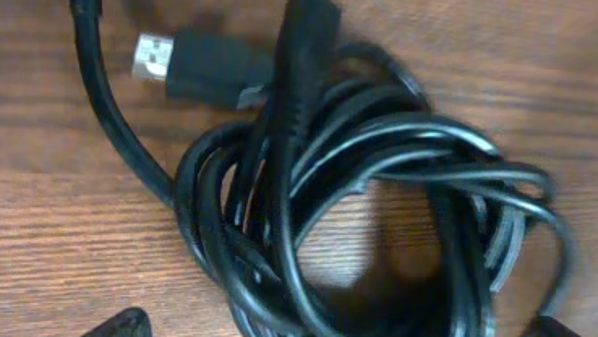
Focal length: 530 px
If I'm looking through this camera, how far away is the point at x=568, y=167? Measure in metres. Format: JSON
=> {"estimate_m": 0.212}
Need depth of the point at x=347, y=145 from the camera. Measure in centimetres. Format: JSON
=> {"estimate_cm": 15.2}
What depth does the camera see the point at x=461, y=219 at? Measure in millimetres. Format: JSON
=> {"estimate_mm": 171}
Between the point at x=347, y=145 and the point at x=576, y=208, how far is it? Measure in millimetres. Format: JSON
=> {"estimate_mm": 124}
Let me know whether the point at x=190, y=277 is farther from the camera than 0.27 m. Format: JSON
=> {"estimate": false}
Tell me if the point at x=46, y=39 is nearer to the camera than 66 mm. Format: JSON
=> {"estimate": false}
